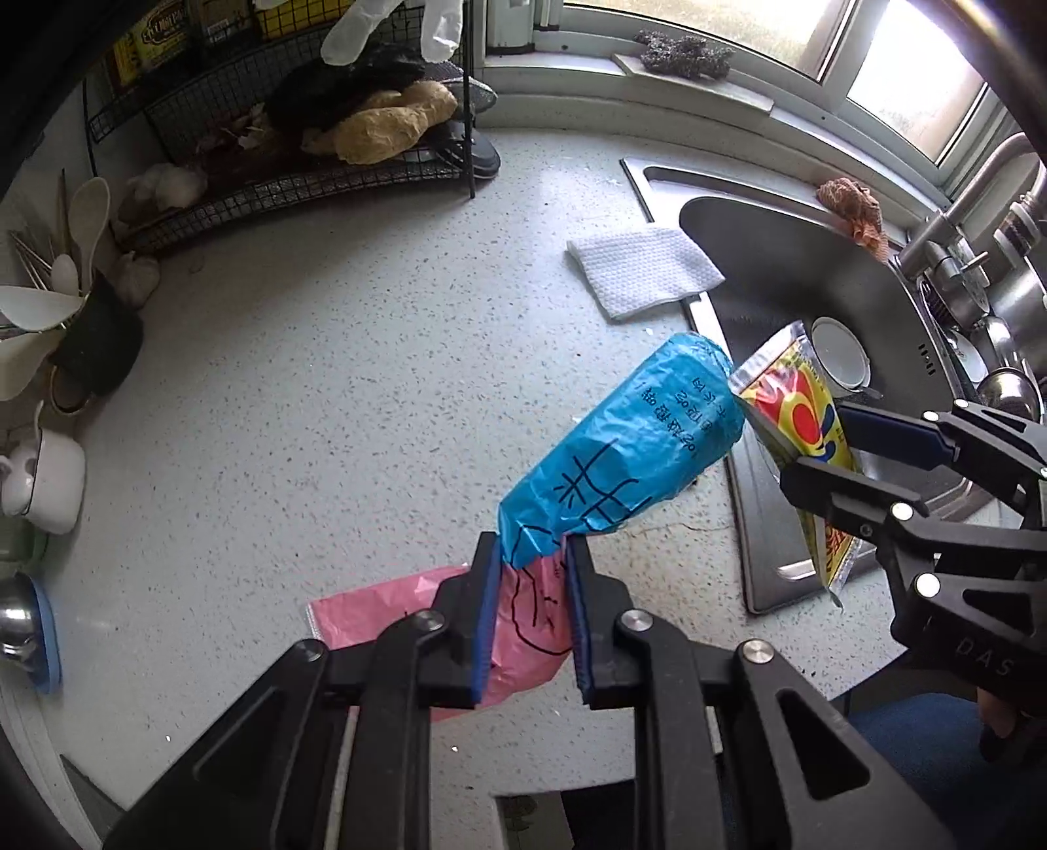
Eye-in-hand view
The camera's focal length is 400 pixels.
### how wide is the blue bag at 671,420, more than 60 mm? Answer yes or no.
no

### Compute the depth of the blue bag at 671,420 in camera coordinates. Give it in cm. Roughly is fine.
about 12 cm

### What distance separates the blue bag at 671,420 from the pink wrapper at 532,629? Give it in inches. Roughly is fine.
about 3 in

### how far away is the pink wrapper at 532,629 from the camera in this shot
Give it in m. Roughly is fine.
about 0.10 m

